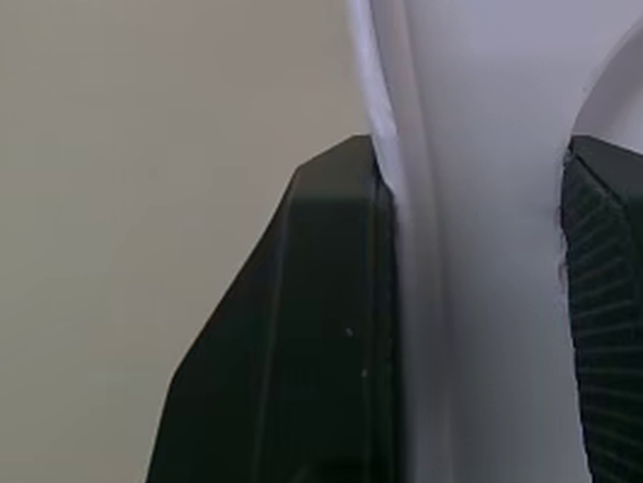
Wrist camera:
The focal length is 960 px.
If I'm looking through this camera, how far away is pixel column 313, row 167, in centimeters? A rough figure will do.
8 centimeters
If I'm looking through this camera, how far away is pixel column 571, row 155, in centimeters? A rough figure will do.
8 centimeters
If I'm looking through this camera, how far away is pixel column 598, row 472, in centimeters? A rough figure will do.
8 centimeters
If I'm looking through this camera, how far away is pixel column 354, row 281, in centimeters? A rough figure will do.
7 centimeters
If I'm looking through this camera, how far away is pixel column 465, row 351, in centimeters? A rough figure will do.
9 centimeters
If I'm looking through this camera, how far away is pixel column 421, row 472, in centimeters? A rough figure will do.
9 centimeters
